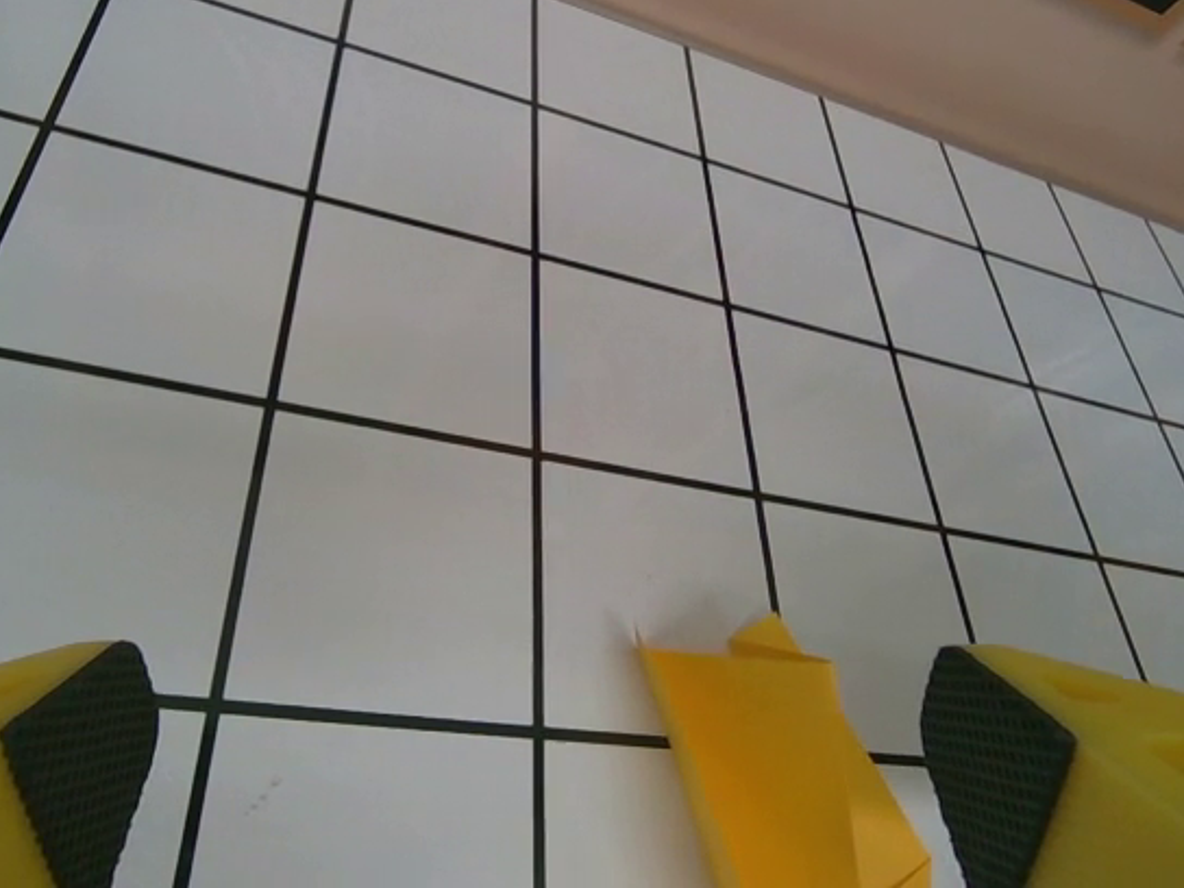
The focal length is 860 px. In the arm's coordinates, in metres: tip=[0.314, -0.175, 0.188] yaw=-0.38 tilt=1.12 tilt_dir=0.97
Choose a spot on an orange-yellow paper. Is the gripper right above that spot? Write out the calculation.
Orange-yellow paper: at (795, 806)
Going straight down, the gripper lands at: (270, 850)
Error right in the picture ≈ 0.154 m
Error up in the picture ≈ 0.015 m
Picture right, in the arm's axes = (cos(yaw), sin(yaw)) = (cos(-0.38), sin(-0.38)) = (0.929, -0.371)
Picture up, in the arm's axes = (-sin(yaw), cos(yaw)) = (0.371, 0.929)
Move = error right × picture right + error up × picture up = 0.154 × (0.929, -0.371) + 0.015 × (0.371, 0.929) = (0.149, -0.043) m
Goal = tip + move = (0.314, -0.175) + (0.149, -0.043) = (0.463, -0.218) m
Distance to move = √(0.149² + (-0.043)²) = 0.155 m
Lined up (within 0.02 m)? 0.155 ≥ 0.02, so no
